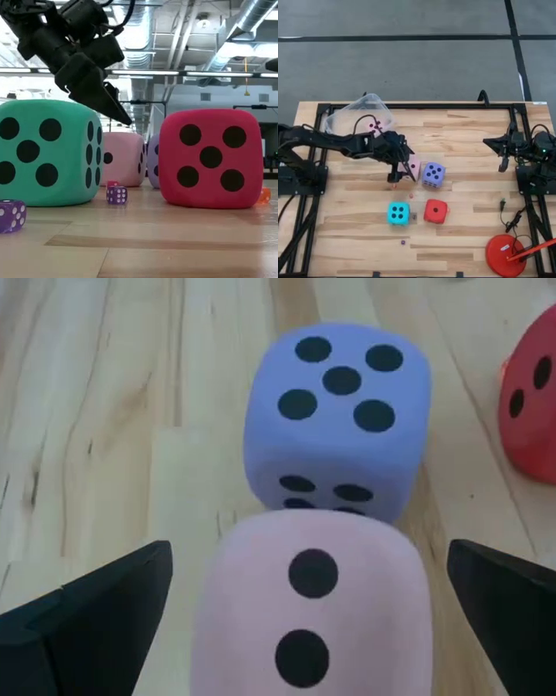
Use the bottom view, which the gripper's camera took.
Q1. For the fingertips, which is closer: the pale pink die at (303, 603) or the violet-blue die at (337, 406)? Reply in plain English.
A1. The pale pink die is nearest.

